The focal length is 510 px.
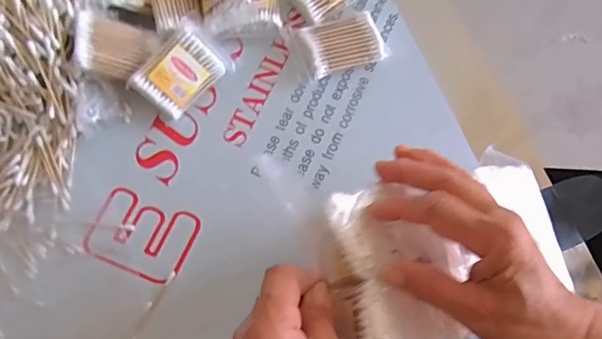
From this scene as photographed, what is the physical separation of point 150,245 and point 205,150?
103 millimetres

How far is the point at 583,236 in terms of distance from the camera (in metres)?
0.449

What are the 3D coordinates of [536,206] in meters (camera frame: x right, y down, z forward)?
(0.190, 0.030, 0.392)

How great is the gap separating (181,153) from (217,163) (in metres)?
0.036

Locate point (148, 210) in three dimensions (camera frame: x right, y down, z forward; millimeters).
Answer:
(-140, 40, 488)

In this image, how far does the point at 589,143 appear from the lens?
99.0cm

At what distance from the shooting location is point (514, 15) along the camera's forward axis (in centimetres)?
112.9

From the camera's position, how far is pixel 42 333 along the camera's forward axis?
0.447m

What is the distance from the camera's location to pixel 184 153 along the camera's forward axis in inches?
20.00

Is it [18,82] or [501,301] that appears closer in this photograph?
[501,301]

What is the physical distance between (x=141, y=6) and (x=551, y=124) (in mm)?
831

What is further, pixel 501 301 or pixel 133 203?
pixel 133 203

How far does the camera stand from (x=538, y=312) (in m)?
0.253

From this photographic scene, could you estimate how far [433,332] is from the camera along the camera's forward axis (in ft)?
0.997

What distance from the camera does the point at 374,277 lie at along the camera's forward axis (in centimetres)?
29.7

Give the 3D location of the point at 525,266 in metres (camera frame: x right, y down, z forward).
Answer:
(0.119, 0.052, 0.256)

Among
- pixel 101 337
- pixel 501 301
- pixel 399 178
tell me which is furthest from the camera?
pixel 101 337

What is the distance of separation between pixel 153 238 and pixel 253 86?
17.9 centimetres

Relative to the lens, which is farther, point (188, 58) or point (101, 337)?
point (188, 58)

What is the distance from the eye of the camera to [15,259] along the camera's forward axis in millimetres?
472

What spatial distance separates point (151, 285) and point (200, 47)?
8.97 inches

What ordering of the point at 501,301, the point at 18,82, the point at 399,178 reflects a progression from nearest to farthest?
the point at 501,301
the point at 399,178
the point at 18,82

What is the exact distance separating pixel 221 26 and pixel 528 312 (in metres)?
0.406
